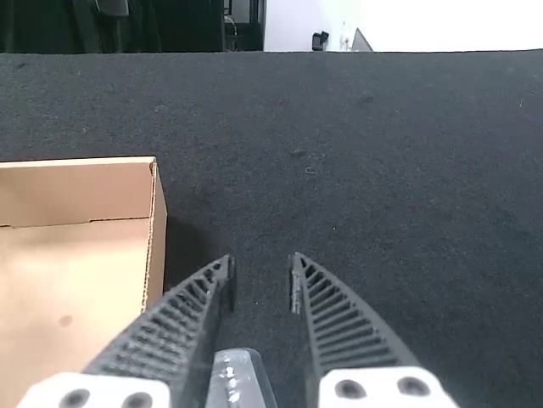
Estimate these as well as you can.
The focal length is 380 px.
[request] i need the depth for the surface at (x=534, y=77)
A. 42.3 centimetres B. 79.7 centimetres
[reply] A.
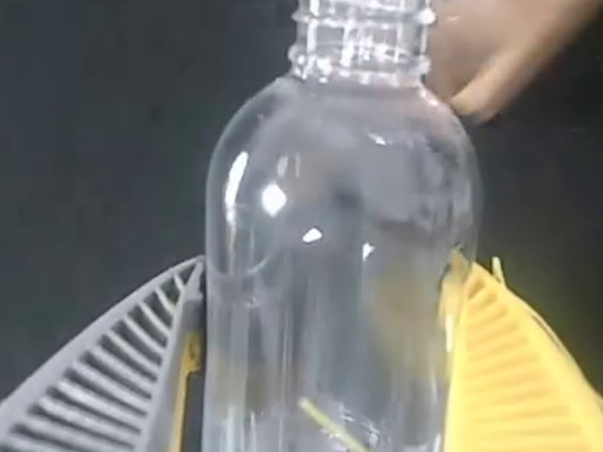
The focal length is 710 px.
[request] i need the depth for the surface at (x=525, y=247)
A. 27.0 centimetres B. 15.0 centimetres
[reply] A.
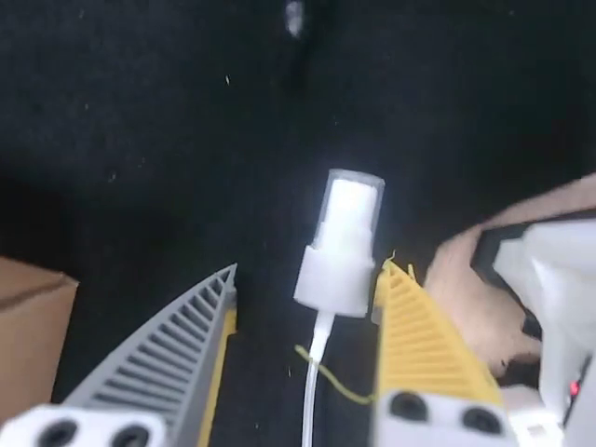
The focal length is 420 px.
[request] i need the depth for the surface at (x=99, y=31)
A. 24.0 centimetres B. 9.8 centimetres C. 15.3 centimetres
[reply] C.
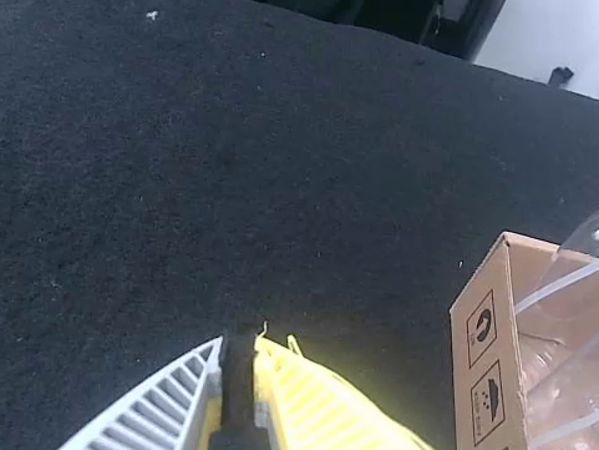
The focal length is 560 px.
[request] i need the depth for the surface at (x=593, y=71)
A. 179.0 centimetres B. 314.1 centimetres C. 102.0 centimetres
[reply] A.
